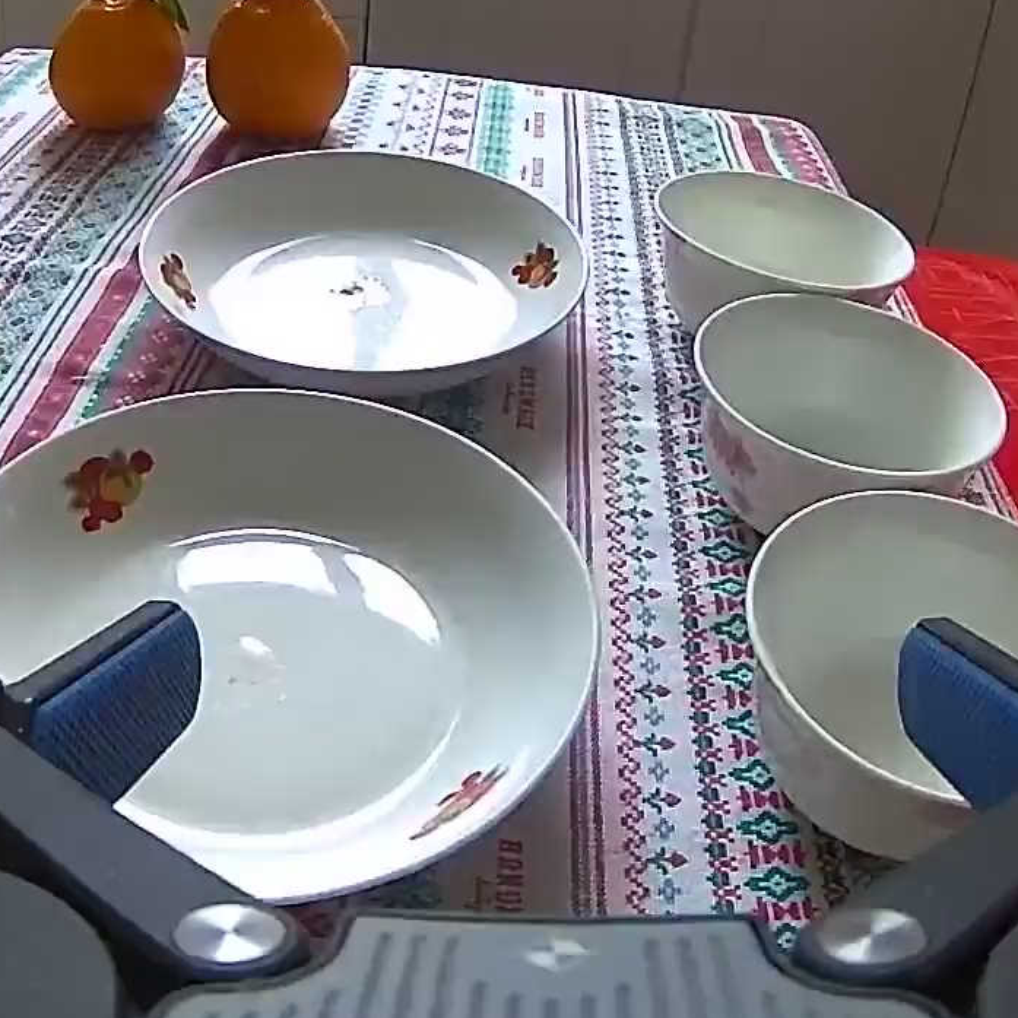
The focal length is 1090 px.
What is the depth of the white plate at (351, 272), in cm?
44.2
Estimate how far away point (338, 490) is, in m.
0.337
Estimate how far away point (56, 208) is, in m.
0.500
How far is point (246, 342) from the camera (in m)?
0.419
